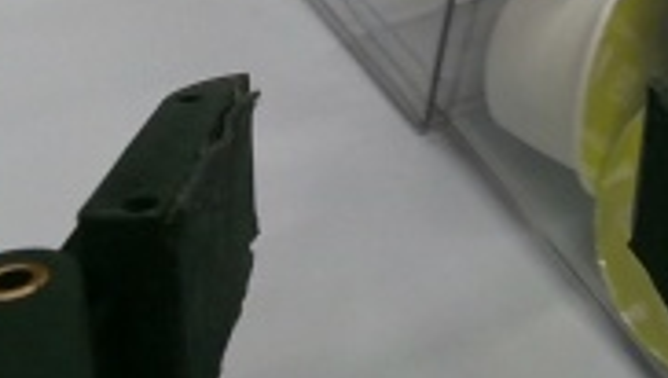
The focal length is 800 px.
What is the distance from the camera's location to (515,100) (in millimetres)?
165

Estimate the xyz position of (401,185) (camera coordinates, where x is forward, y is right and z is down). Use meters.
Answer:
(0.192, 0.016, -0.001)

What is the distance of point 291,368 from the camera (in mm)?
161

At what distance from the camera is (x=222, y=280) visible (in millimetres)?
82

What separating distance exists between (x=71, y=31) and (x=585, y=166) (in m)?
0.141

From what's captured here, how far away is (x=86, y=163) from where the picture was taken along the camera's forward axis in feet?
0.619

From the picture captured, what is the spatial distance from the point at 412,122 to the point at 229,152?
0.411ft

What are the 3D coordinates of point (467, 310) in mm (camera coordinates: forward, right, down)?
(172, 29, 25)

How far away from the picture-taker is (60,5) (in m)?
0.224

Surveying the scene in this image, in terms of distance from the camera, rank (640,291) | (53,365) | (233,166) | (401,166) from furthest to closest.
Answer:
(401,166), (640,291), (233,166), (53,365)

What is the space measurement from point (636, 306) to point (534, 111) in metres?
0.043

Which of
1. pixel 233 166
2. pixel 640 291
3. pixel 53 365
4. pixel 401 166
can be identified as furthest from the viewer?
pixel 401 166

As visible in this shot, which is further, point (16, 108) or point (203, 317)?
point (16, 108)

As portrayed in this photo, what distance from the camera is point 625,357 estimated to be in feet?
0.547

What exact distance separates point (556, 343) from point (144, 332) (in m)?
0.117

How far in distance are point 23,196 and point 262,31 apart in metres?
0.079

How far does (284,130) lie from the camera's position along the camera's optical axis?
0.200 m

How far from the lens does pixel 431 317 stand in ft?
0.558

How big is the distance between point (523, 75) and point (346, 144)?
5.3cm

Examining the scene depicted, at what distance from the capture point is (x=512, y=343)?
6.60 inches

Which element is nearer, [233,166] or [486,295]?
[233,166]

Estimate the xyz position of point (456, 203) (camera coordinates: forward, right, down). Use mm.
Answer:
(189, 29, 3)
